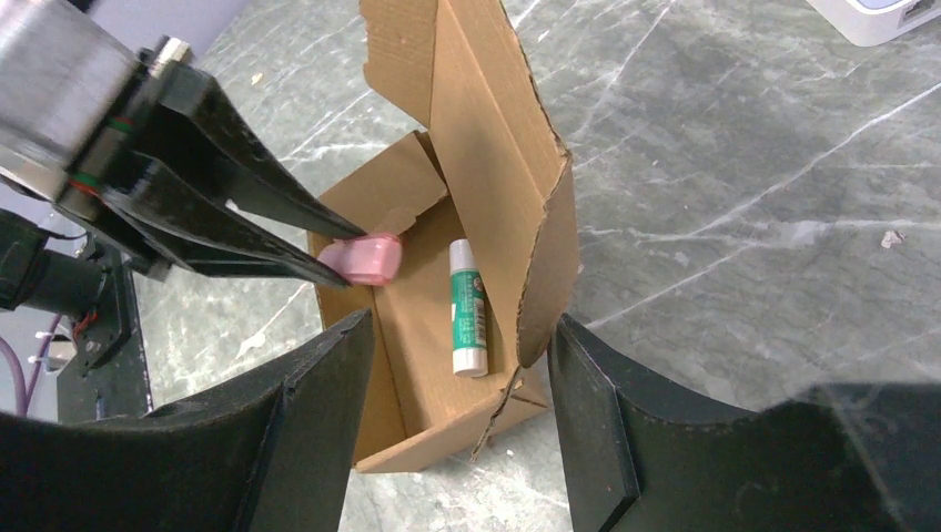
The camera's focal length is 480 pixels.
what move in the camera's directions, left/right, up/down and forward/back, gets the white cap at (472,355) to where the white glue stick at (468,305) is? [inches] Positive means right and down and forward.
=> -0.1, -1.0, 0.5
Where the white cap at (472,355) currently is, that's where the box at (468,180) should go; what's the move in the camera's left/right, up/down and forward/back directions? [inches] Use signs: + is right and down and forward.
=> 0.1, 3.7, 0.9
